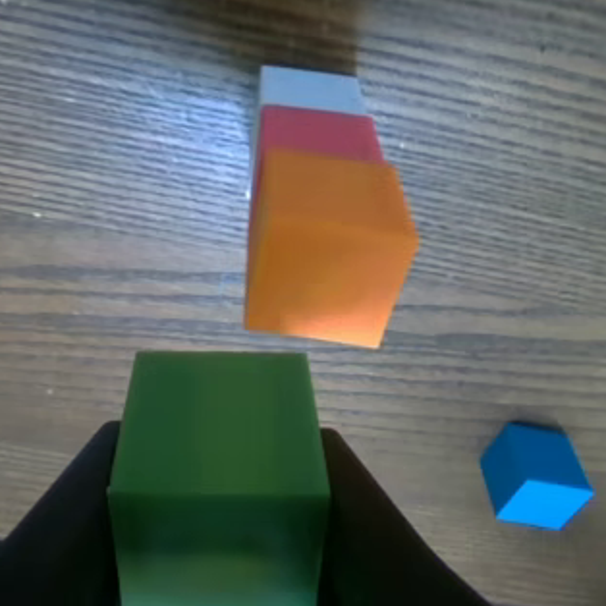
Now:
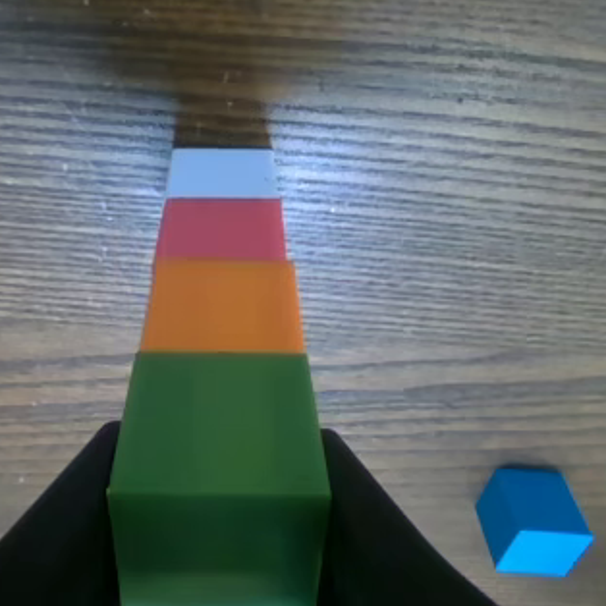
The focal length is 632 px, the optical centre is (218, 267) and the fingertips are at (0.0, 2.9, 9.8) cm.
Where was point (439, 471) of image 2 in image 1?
[452, 421]
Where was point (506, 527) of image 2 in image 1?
[510, 482]
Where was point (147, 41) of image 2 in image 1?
out of view
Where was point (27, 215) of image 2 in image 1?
[108, 118]
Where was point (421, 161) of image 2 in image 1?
[495, 106]
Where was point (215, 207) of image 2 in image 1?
[314, 119]
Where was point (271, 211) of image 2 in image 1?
[367, 131]
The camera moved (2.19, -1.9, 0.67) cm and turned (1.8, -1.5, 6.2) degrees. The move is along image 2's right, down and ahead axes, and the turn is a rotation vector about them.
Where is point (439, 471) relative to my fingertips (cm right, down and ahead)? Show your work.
In image 1: (452, 421)
Lens distortion: small
Corrected for the turn = (452, 421) rotated by (-1.8, 1.5, -6.2) degrees = (490, 416)
Disparity in y = 416 − 471 = -55 px
Pixels from centre = 416 − 267 = 149 px
Depth = (focal length × move down − pixels from centre × move ahead) / disparity = (632 × (-1.9) − 149 × 0.67) / (-55) = (-1200.8 − 99.83) / (-55) = -1300.63 / (-55) = 23.6 cm
Right of the camera = (x − centre x) × depth / focal length = (439 − 218) × 23.6 / 632 = 8.3 cm
Down from the camera = (y − centre y) × depth / focal length = (471 − 267) × 23.6 / 632 = 7.6 cm
From the fingertips = (right, down, depth) − fingertips = (8.3, 7.6, 23.6) − (0.0, 2.9, 9.8) = (8.3, 4.7, 13.8) cm
Between the fingers? no
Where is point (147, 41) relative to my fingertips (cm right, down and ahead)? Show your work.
In image 1: out of view, so can't triangulate
Depth ≈ 14.6 cm
Right of the camera = (x − centre x) × depth / focal length = (147 − 218) × 14.6 / 632 = -1.6 cm
Down from the camera = (y − centre y) × depth / focal length = (41 − 267) × 14.6 / 632 = -5.2 cm
From the fingertips = (right, down, depth) − fingertips = (-1.6, -5.2, 14.6) − (0.0, 2.9, 9.8) = (-1.6, -8.1, 4.8) cm
Between the fingers? no
